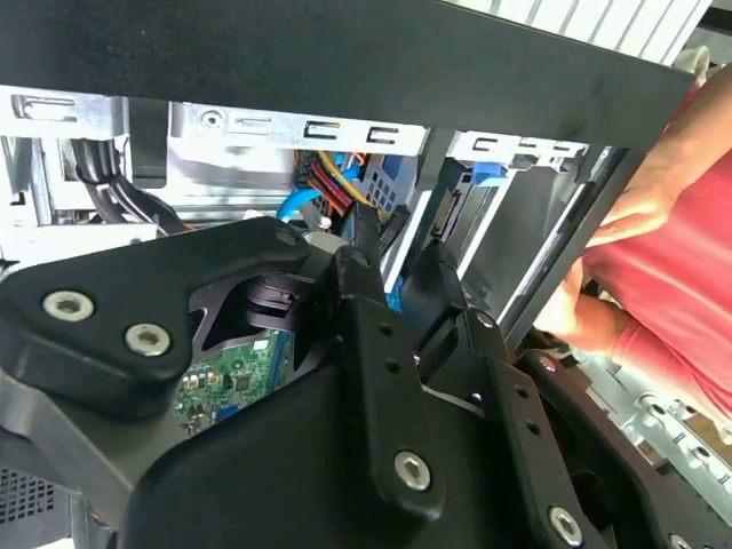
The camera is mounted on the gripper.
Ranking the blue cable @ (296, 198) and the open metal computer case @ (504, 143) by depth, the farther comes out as the blue cable.
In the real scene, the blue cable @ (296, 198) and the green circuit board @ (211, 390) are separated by 30 centimetres, point to point.
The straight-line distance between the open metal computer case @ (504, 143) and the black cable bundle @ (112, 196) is 15 centimetres.
